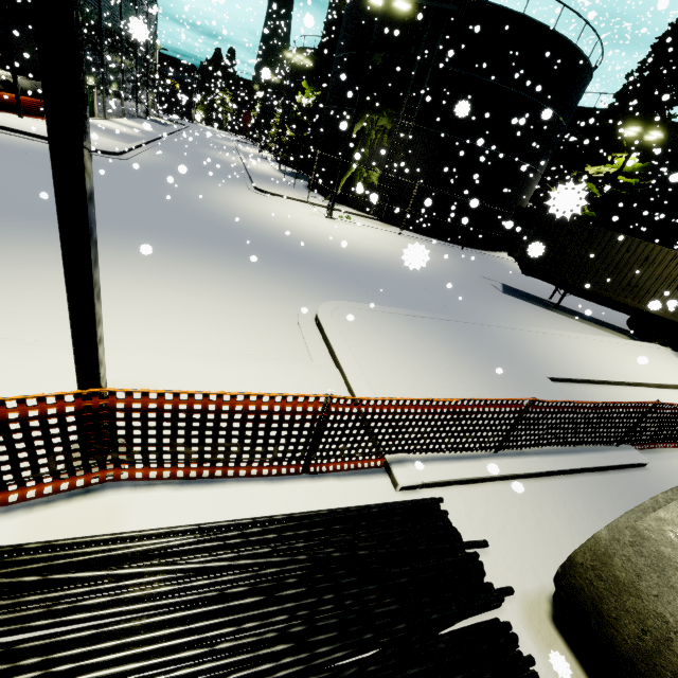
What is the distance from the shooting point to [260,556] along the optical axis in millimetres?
2996

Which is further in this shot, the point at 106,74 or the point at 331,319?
the point at 106,74

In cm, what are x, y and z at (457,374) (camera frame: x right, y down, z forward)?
(245, 74, 704)

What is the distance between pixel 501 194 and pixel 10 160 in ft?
85.1

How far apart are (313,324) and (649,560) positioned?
6.16 meters

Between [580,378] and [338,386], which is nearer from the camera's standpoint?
[338,386]

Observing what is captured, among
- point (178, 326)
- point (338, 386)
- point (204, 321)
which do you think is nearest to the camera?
point (338, 386)

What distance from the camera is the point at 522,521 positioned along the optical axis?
4355mm

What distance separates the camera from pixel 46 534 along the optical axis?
285 cm

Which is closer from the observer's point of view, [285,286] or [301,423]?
[301,423]

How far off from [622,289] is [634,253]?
146 centimetres

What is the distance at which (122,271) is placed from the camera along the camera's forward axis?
7469mm

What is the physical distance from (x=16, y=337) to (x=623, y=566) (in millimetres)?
7449

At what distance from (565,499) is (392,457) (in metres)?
2.73

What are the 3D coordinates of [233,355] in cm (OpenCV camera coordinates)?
(-183, 29, 589)

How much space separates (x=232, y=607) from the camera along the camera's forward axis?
2.65 meters

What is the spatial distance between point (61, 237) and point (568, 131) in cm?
3983

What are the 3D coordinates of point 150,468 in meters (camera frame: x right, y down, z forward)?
(-1.93, 1.33, 3.47)

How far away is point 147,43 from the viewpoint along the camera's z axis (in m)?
48.1

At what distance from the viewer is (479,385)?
6891mm

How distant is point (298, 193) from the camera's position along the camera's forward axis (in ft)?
78.4

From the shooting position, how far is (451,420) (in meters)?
4.34

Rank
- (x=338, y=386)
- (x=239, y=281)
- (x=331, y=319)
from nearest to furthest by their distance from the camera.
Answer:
(x=338, y=386) < (x=331, y=319) < (x=239, y=281)
